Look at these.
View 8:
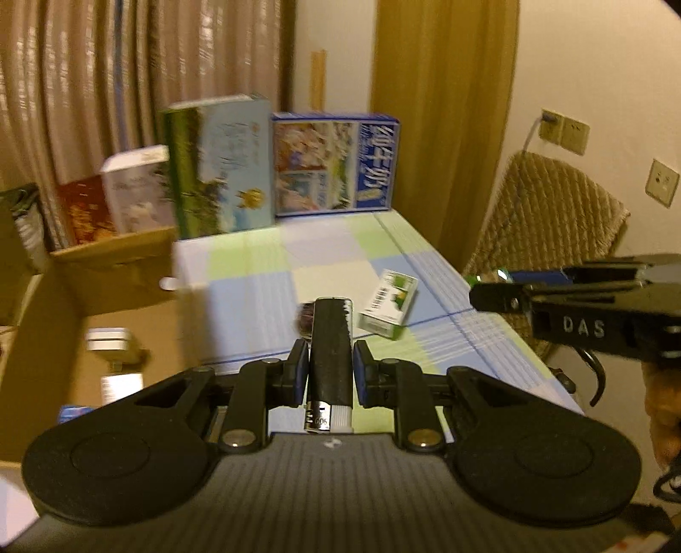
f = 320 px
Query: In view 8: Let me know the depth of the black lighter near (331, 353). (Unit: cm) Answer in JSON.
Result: {"result_cm": 12.8}
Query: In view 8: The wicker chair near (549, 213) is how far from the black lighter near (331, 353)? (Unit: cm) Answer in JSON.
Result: {"result_cm": 86.4}
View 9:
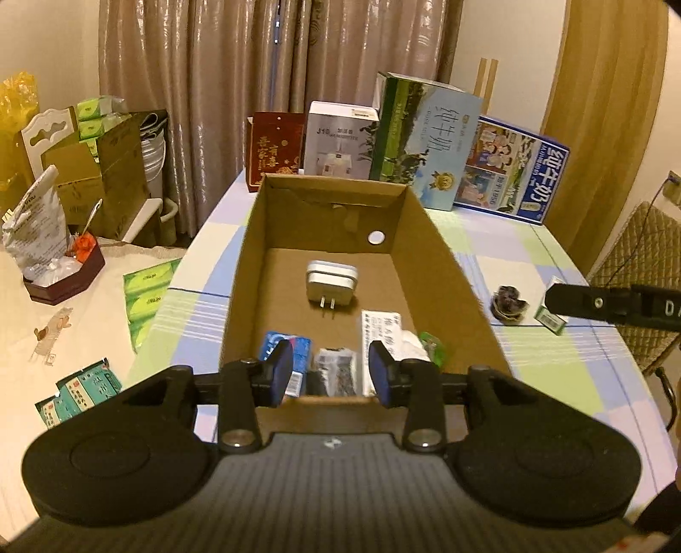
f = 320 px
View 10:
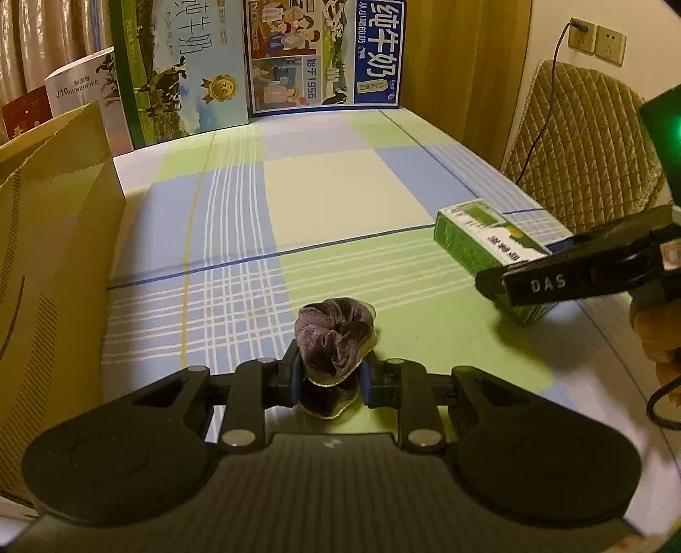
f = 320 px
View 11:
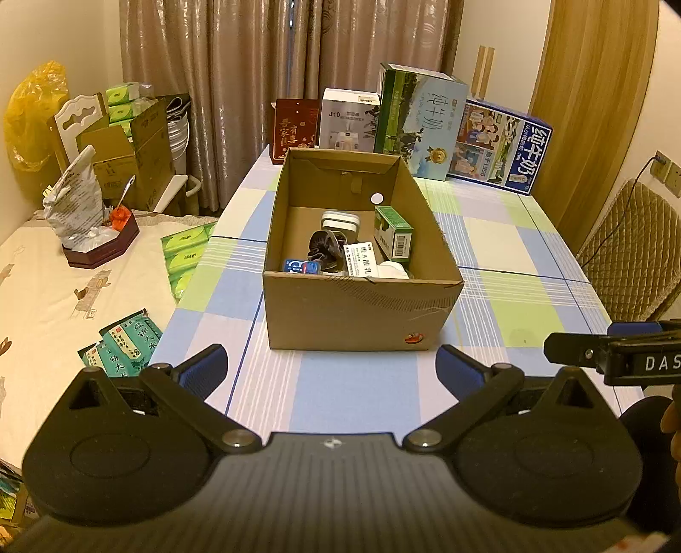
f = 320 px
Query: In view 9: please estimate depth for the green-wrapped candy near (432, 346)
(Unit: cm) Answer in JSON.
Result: {"result_cm": 31.6}
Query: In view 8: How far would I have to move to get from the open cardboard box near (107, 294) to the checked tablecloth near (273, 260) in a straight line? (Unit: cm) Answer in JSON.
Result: {"result_cm": 30.2}
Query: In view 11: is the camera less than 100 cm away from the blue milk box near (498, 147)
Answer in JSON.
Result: {"result": true}
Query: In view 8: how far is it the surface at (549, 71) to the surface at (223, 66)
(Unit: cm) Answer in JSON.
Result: {"result_cm": 127.9}
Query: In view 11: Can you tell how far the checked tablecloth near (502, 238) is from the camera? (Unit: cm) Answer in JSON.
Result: {"result_cm": 62.4}
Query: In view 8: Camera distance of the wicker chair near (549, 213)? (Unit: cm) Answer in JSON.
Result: {"result_cm": 72.0}
